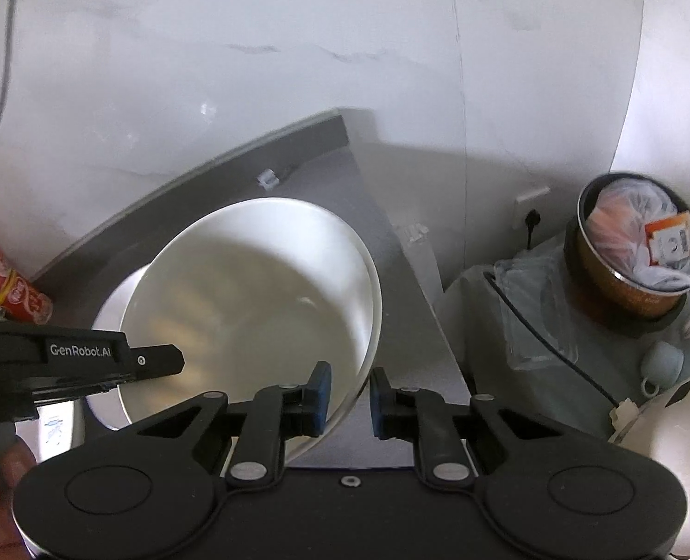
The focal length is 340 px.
Operator: Quick check: how far is the point at 286,52 from the point at 424,40 in cm?
Robot: about 16.3 centimeters
Operator: What's the camera depth reading for the point at 348,178 in cm?
Robot: about 37.6 centimeters
Operator: Need the farther of the point at 190,43 and the point at 424,40 from the camera.
Robot: the point at 424,40
Operator: what depth is the point at 148,408 at
Report lengths in cm.
Robot: about 14.8 centimeters
Operator: depth of the point at 618,395
Report lengths in cm.
Robot: about 36.9 centimeters
